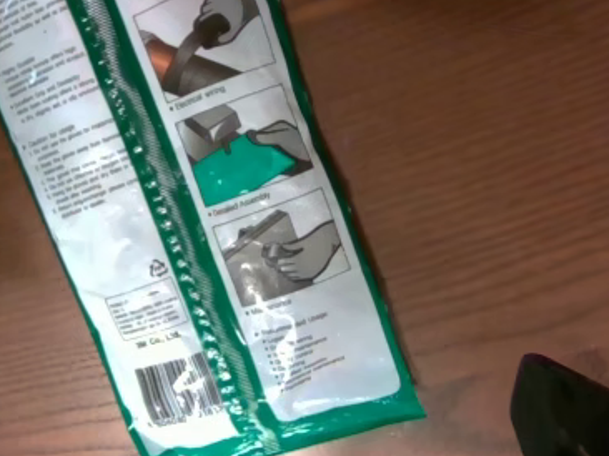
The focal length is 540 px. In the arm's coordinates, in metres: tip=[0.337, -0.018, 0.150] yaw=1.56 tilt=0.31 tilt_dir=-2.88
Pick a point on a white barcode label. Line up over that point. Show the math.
White barcode label: at (177, 385)
Where the gripper would land: (255, 253)
Gap right in the picture ≈ -0.036 m
Gap up in the picture ≈ -0.064 m
Picture right, in the arm's axes = (cos(yaw), sin(yaw)) = (cos(1.56), sin(1.56)) = (0.011, 1.000)
Picture up, in the arm's axes = (-sin(yaw), cos(yaw)) = (-1.000, 0.011)
Move = gap right × picture right + gap up × picture up = -0.036 × (0.011, 1.000) + (-0.064) × (-1.000, 0.011) = (0.064, -0.037) m
New position = tip + move = (0.337, -0.018) + (0.064, -0.037) = (0.401, -0.055) m
Length of the move = √(0.064² + (-0.037)²) = 0.074 m
Lined up before the move (within 0.02 m)? 0.074 ≥ 0.02, so no
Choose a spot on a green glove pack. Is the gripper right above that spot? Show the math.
Green glove pack: at (118, 9)
Where the gripper would land: (255, 253)
Gap right in the picture ≈ -0.058 m
Gap up in the picture ≈ 0.103 m
Picture right, in the arm's axes = (cos(yaw), sin(yaw)) = (cos(1.56), sin(1.56)) = (0.011, 1.000)
Picture up, in the arm's axes = (-sin(yaw), cos(yaw)) = (-1.000, 0.011)
Move = gap right × picture right + gap up × picture up = -0.058 × (0.011, 1.000) + 0.103 × (-1.000, 0.011) = (-0.104, -0.057) m
New position = tip + move = (0.337, -0.018) + (-0.104, -0.057) = (0.233, -0.075) m
Length of the move = √((-0.104)² + (-0.057)²) = 0.119 m
Lined up (within 0.02 m)? 0.119 ≥ 0.02, so no
